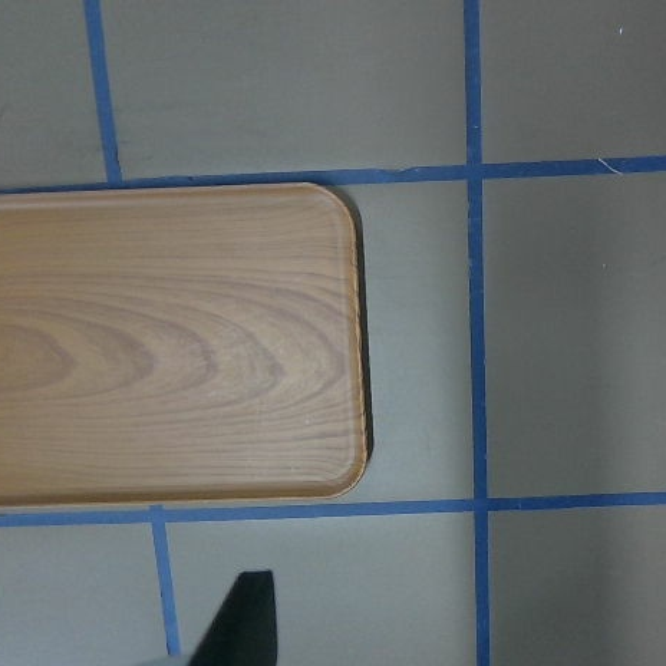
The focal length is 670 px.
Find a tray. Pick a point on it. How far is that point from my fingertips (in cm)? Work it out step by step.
Where the fingertips would meet: pixel (473, 585), depth ≈ 16.0 cm
Tray: pixel (161, 338), depth ≈ 47.1 cm
Ahead = object depth - fingertip depth = 47.1 - 16.0 = 31.1 cm
Right of the fingertips ≈ -19.6 cm
Down from the fingertips ≈ -6.4 cm
Straight-line distance = √(ahead² + right² + down²) = √(31.1² + (-19.6)² + (-6.4)²) = 37.3 cm
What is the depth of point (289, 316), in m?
0.466
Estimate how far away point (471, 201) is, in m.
0.451
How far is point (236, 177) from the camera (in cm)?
44.9
